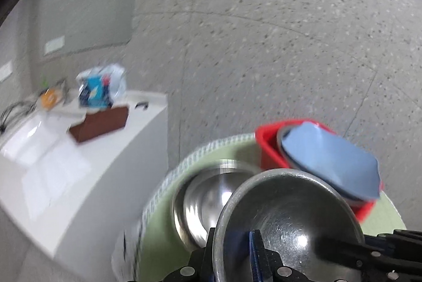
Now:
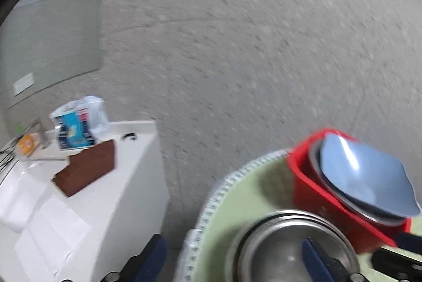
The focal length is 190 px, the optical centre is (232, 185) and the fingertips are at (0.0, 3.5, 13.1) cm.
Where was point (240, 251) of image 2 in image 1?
[185, 189]
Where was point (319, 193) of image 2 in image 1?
[277, 162]
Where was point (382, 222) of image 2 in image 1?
[340, 197]
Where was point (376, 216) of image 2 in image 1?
[335, 190]
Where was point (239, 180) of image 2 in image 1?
[218, 148]
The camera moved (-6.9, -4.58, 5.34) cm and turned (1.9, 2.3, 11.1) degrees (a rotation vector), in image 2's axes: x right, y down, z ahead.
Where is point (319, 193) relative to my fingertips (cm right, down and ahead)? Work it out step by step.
Same point in image 1: (277, 162)
Lens distortion: too large to triangulate
Depth ~ 27.7 cm
Right of the camera ~ 13.7 cm
Down from the camera ~ 1.3 cm
From the fingertips = (right, down, depth) - fingertips = (13.7, 1.3, 27.7) - (0.0, 3.5, 13.1) = (13.7, -2.2, 14.6) cm
Would the fingertips close on that exact spot? no
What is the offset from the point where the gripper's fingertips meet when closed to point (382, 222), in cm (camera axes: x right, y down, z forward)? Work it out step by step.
Same point in image 1: (340, 197)
Lens distortion: too large to triangulate
Depth ~ 23.1 cm
Right of the camera ~ 24.3 cm
Down from the camera ~ 5.9 cm
From the fingertips = (right, down, depth) - fingertips = (24.3, 5.9, 23.1) - (0.0, 3.5, 13.1) = (24.3, 2.4, 10.0) cm
Would the fingertips close on that exact spot? no
